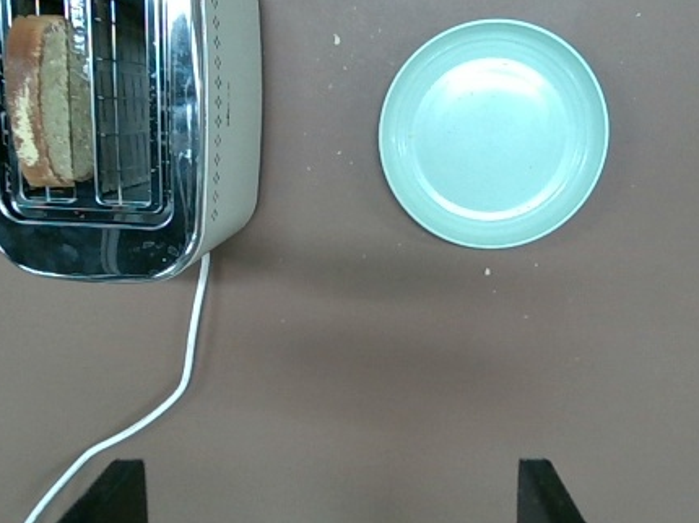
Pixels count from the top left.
How far are you from the toaster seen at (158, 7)? Measure from the fingertips. Measure in cm. Leave out the unit.
Answer: 32.6
How far are you from the mint-green plate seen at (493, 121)? Measure from the fingertips. Measure in cm. Leave out the unit.
Answer: 44.5
